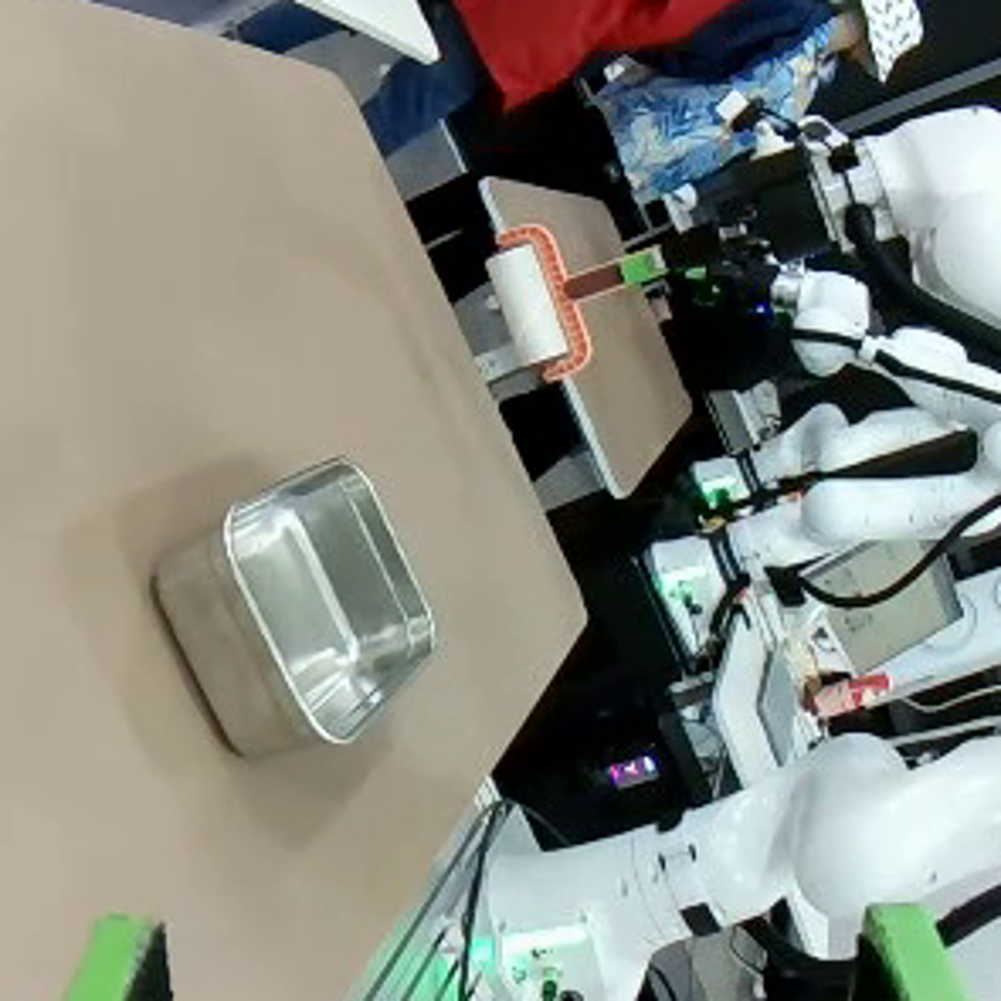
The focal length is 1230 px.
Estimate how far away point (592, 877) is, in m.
1.083
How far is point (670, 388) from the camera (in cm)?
277.8
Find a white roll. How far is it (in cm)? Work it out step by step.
Pixel: (514, 273)
Edges: (508, 249), (545, 361)
Size in pixels = √((545 - 508)² + (361 - 249)²) = 118 px
Physical size ≈ 10.3 cm
Depth = focal length · physical size / size in pixels = 1230 · 10.3 / 118 = 107.4 cm
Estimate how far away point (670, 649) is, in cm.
215.7
